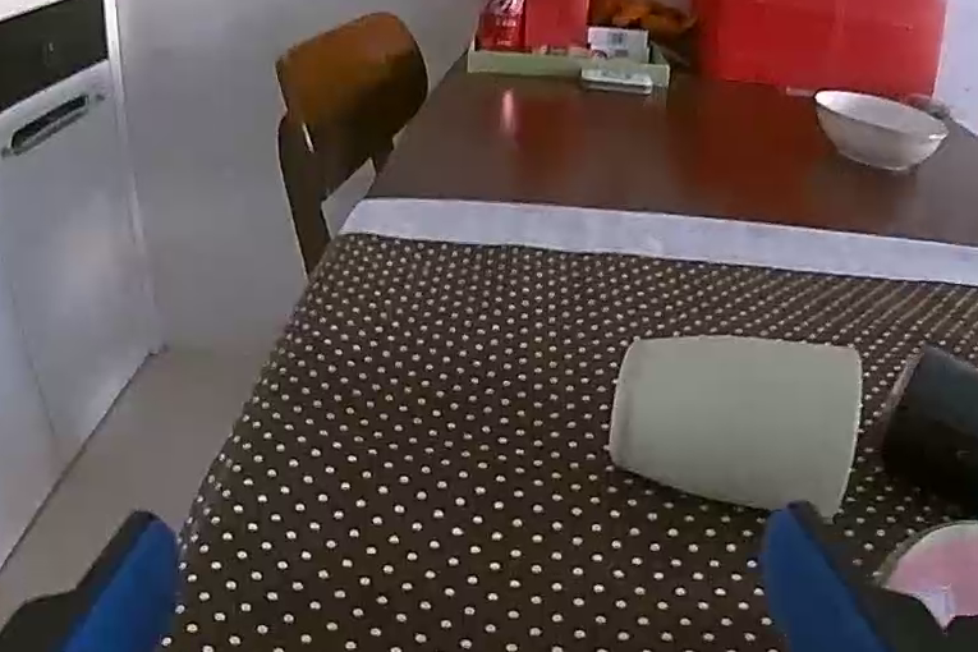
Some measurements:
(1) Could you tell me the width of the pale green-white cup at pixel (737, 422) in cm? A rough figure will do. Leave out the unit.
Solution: 8
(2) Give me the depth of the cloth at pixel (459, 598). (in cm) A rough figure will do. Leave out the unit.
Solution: 31
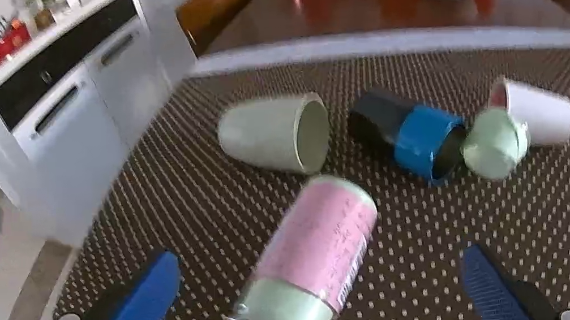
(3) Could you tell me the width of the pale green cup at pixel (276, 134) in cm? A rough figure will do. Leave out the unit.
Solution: 8
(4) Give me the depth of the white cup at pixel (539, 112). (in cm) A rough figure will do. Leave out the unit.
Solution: 31
